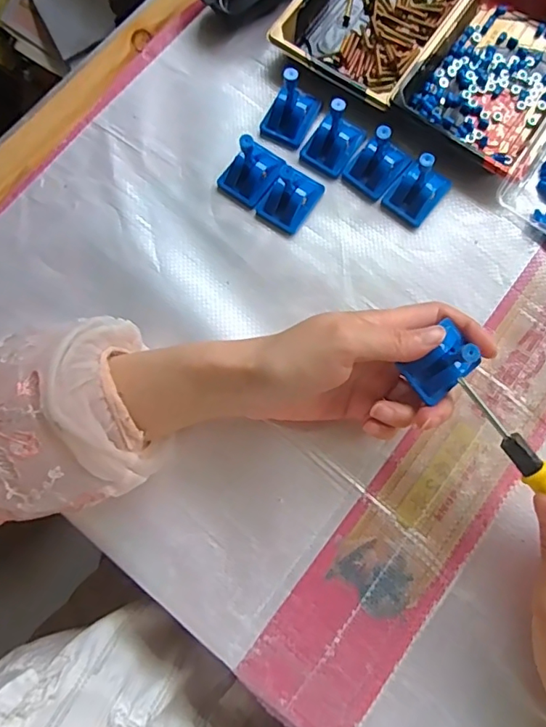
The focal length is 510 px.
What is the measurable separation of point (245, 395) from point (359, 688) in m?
0.187

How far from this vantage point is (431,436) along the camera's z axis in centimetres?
33.3

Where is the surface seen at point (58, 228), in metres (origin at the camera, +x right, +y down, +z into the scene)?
(-0.152, -0.098, 0.378)

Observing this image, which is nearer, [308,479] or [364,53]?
[308,479]

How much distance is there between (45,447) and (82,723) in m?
0.149

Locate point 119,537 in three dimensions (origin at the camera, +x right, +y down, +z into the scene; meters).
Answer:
(-0.094, 0.108, 0.341)

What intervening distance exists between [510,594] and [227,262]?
11.26 inches

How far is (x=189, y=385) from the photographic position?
295 millimetres

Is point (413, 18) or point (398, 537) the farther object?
point (413, 18)

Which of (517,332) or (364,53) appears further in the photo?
(364,53)

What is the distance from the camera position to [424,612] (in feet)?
1.033

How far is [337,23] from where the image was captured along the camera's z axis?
0.390 meters

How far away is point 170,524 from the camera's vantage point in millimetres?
342

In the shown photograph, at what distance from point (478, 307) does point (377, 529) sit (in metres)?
0.163

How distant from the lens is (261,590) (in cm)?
32.8

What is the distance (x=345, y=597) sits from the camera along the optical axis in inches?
12.66

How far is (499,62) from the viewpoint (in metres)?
0.367

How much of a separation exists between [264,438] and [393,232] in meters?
0.172

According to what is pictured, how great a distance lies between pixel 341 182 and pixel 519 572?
291 mm

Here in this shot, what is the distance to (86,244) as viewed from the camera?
0.373 meters

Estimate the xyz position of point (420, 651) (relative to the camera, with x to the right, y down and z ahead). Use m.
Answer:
(0.090, 0.172, 0.312)
